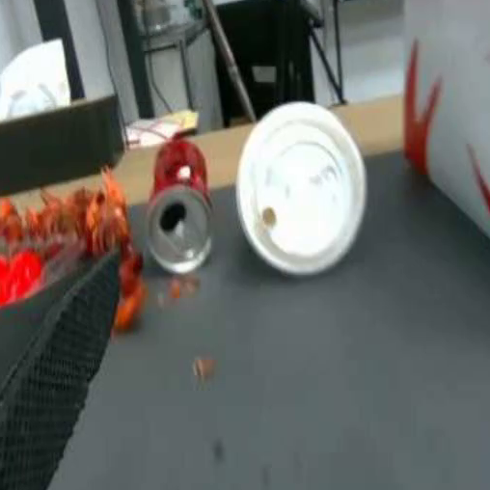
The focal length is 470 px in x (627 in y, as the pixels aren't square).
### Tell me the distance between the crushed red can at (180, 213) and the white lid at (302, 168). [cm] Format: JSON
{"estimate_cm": 11.8}

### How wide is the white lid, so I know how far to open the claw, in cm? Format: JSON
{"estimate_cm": 9.2}

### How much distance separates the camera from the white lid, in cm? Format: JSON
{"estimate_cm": 33.5}

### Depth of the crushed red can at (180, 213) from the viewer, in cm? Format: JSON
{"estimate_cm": 39.6}

